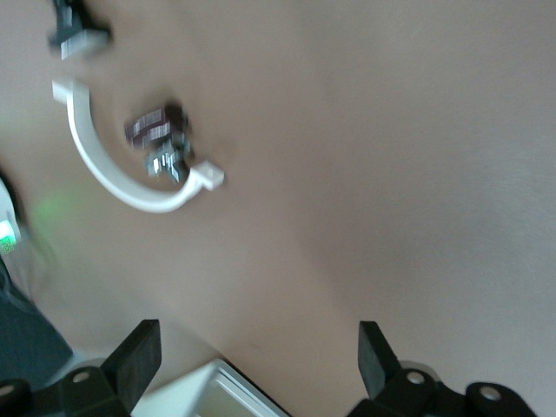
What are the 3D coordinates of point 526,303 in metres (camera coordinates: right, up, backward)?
(0.222, -0.082, -0.300)

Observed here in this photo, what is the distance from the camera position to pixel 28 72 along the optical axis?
37.0 cm

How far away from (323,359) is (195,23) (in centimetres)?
40.8

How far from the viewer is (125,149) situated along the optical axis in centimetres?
37.8

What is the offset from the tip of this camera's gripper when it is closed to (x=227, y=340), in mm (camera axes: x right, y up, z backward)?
(-69, -130, -336)

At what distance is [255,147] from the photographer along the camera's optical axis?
0.317 meters

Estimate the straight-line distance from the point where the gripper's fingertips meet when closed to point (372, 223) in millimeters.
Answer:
186

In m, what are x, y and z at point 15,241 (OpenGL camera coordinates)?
(-0.423, -0.046, -0.532)

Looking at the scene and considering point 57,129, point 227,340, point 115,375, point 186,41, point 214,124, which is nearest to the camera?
point 115,375

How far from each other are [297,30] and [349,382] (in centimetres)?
42.1

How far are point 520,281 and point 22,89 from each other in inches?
21.85

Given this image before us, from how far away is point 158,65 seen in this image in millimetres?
309

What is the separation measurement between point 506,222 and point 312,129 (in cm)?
17.6

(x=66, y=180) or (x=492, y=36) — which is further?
(x=66, y=180)

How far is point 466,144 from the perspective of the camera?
9.94 inches

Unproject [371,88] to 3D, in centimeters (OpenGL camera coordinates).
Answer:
(6.9, 9.5, -25.6)

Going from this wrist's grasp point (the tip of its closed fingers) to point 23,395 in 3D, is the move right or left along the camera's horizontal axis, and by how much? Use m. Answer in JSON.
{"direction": "left", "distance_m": 0.065}

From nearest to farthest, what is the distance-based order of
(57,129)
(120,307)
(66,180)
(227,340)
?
(57,129) < (66,180) < (227,340) < (120,307)

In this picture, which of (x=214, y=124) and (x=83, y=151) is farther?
(x=83, y=151)

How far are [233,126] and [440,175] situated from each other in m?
0.186

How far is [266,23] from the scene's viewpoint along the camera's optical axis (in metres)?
0.259

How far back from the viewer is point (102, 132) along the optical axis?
0.378 m

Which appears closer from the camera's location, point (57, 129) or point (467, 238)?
point (467, 238)

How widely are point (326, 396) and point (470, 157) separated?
391 millimetres

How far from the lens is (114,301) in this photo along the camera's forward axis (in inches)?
21.95

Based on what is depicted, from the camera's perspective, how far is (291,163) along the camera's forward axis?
31.3 cm

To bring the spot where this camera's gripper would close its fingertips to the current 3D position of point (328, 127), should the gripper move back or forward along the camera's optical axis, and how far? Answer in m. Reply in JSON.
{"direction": "forward", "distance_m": 0.119}
